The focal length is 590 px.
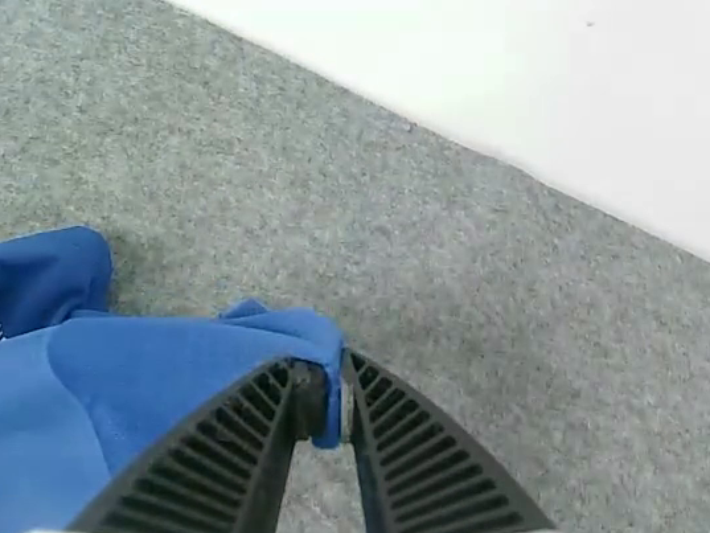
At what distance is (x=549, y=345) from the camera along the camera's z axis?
0.402m

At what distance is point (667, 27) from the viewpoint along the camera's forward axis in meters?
0.329

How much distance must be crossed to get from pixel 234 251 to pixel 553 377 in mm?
224

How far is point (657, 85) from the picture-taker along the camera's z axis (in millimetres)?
361

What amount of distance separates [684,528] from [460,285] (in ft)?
0.697

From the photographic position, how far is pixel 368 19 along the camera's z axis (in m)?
0.387

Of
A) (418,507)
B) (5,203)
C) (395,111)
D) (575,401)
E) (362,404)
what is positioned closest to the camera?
(418,507)

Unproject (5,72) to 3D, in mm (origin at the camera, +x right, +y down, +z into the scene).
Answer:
(-212, -118, 369)

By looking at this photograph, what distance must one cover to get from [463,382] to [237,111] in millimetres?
232

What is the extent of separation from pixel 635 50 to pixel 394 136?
16.1cm

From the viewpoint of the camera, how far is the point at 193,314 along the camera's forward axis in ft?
1.140

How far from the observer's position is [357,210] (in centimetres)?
40.0

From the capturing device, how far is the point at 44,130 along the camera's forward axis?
0.363 meters

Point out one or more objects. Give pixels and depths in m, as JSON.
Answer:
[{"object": "white wall", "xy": [528, 65], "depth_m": 0.379}]

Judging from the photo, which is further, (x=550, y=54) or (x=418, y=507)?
(x=550, y=54)

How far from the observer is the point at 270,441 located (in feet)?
0.342

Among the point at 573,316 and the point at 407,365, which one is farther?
the point at 573,316

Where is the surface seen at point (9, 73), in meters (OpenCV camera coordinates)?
(-0.210, -0.118, 0.369)
